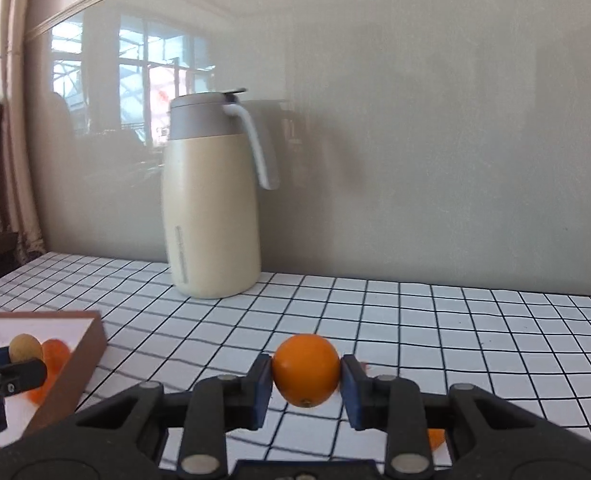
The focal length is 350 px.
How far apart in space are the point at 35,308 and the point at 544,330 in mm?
740

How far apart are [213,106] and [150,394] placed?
406 millimetres

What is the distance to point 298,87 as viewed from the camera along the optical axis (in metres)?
0.51

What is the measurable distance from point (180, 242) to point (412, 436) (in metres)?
0.44

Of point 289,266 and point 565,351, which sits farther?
point 289,266

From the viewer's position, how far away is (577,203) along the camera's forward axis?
431 mm

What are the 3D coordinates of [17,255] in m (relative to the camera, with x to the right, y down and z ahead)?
(-0.698, 0.015, 0.697)

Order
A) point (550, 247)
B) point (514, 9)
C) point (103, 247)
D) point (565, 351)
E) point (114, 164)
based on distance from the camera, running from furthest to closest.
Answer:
point (103, 247)
point (114, 164)
point (550, 247)
point (514, 9)
point (565, 351)

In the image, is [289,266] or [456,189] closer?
[456,189]

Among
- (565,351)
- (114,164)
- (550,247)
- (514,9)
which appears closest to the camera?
(565,351)

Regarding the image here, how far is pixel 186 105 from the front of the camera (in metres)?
0.42

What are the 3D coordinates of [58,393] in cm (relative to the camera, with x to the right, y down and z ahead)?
(-21.1, 12.8, 24.1)

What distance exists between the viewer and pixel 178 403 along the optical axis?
0.274 ft

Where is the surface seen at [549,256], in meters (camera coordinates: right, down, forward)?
(0.406, 0.016, 0.466)

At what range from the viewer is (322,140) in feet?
1.71

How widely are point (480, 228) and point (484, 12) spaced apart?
0.34 meters

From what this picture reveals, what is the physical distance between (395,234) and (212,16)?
1.552ft

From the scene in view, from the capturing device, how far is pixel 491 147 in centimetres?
45.5

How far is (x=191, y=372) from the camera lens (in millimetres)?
330

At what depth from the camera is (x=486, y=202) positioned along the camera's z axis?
0.48 metres

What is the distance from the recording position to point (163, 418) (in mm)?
81

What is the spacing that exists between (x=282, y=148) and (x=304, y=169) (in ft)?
0.16
